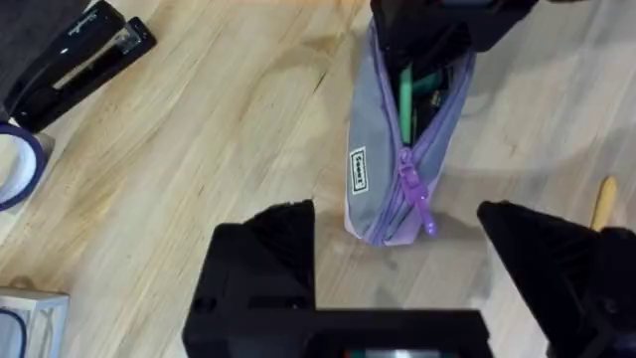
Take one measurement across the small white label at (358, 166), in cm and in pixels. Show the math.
True size: about 4.0 cm
Endpoints: (357, 148), (360, 193)
Size in the image = sqrt((360 - 357)^2 + (193 - 148)^2) = 45 px
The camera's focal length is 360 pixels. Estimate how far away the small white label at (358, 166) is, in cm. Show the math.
Depth = focal length * true size / size in the image = 360 * 4.0 / 45 = 32.0 cm
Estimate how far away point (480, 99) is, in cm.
37.5
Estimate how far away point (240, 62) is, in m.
0.416
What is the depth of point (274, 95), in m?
0.402
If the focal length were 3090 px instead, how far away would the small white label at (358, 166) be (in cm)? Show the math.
Depth = focal length * true size / size in the image = 3090 * 4.0 / 45 = 274.7 cm
